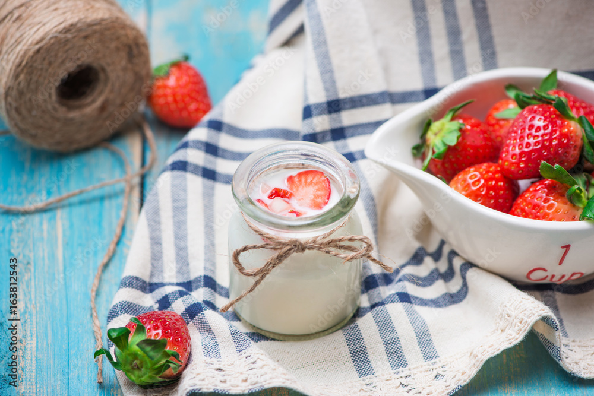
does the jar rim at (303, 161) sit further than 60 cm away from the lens No
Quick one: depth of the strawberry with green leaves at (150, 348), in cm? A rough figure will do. Approximately 34 cm
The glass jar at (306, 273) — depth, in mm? Approximately 355 mm
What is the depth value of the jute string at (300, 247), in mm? Approximately 341 mm
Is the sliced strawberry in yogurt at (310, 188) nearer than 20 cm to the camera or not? No
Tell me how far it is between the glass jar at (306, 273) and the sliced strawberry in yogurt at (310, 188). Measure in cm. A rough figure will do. Approximately 4 cm
